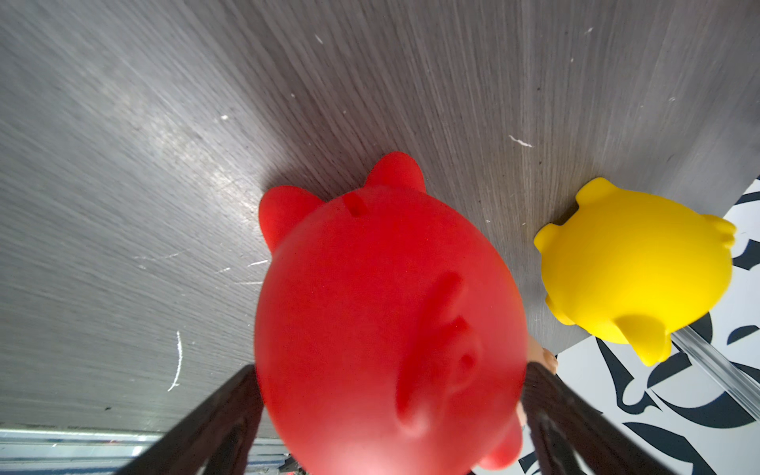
lateral offset of the yellow piggy bank near column 637, row 258 from the gripper fingers? Round it. Don't use digits.
Seventeen centimetres to the right.
Is the yellow piggy bank near column 637, row 258 beyond where the jaws end up after a 21 centimetres advance along their pointing direction? (Y/N)
N.
